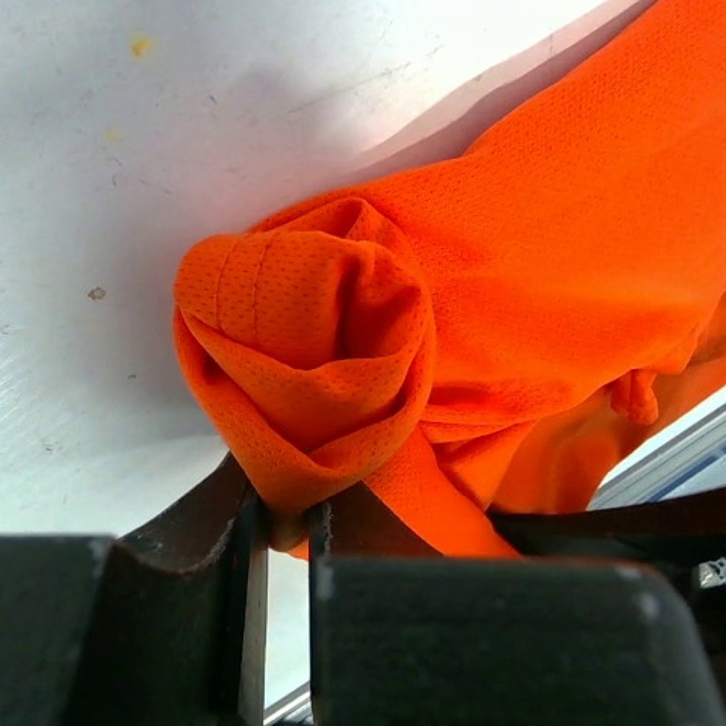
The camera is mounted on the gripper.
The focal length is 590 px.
In the direction the gripper is pointing, how far off is the fabric located at x=460, y=333? [cm]
Close to 1.2 cm.
Determine whether the fabric located at x=460, y=333 is positioned to the right of the gripper in the frame. Yes or no?
yes
